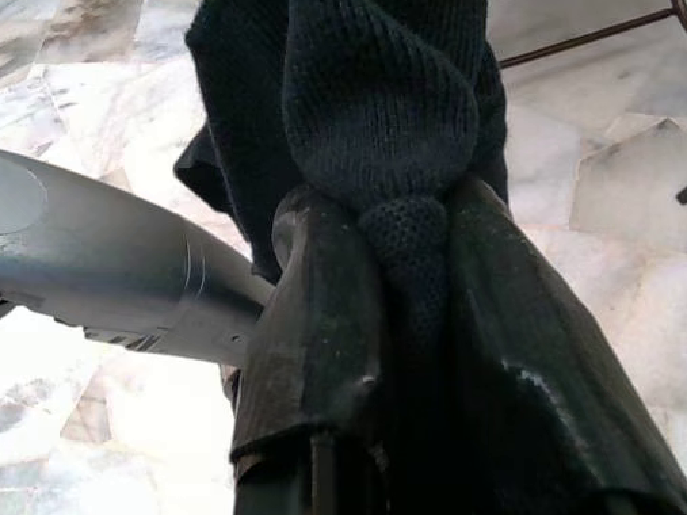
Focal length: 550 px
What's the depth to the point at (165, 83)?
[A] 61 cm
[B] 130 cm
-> B
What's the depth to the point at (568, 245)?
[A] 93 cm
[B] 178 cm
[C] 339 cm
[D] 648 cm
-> A
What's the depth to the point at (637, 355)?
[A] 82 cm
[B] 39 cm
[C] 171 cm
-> A
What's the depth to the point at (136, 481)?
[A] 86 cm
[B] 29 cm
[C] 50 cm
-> A
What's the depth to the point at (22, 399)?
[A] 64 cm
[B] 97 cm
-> B
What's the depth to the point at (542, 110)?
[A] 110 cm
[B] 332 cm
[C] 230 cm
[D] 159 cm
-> A
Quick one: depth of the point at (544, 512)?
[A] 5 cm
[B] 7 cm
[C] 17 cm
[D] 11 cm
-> B
